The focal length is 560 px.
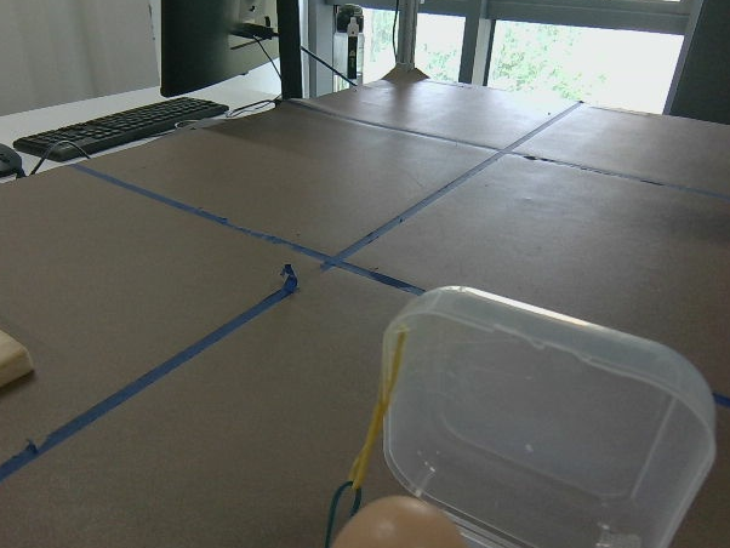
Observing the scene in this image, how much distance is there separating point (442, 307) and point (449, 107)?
2.967ft

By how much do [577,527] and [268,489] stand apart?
0.148 meters

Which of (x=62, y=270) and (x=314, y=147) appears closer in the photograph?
(x=62, y=270)

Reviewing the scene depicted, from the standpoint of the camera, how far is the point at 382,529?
151mm

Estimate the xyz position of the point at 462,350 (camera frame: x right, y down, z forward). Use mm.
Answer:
(34, 27, 196)

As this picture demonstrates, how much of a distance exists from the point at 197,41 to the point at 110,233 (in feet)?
1.554

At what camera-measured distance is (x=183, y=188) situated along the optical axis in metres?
0.632

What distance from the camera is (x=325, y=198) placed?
2.039 feet

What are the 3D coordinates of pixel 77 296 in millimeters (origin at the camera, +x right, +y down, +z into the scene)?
(-222, 17, 433)

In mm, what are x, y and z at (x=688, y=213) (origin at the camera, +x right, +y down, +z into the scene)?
(355, -66, 622)

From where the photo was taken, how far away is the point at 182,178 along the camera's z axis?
65.8 cm

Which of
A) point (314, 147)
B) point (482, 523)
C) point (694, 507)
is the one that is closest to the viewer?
point (482, 523)

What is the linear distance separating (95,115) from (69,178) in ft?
2.270

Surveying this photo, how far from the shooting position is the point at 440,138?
842mm

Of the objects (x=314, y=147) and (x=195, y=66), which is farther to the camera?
(x=195, y=66)

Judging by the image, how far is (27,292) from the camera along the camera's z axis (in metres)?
0.433

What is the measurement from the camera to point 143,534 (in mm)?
258

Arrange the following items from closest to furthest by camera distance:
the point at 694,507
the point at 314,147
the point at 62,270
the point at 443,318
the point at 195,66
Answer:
the point at 443,318 → the point at 694,507 → the point at 62,270 → the point at 314,147 → the point at 195,66

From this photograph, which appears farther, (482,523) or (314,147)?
(314,147)

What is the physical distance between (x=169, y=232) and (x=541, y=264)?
0.347m

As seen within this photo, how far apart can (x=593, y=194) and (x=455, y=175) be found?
0.163 m

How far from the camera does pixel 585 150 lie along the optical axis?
811 millimetres

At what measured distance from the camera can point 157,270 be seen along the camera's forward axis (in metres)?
0.471
